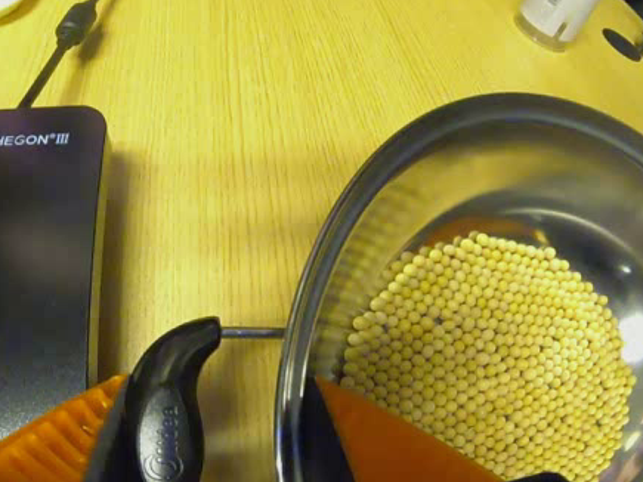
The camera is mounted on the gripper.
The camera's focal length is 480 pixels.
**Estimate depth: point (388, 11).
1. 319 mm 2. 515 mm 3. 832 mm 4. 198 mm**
1. 319 mm

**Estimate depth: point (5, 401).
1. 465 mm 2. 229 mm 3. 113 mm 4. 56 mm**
3. 113 mm

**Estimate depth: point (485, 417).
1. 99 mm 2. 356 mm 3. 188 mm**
3. 188 mm

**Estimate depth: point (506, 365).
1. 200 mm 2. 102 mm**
1. 200 mm

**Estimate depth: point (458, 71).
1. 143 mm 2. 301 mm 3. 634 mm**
2. 301 mm

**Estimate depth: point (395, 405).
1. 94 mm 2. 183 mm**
2. 183 mm

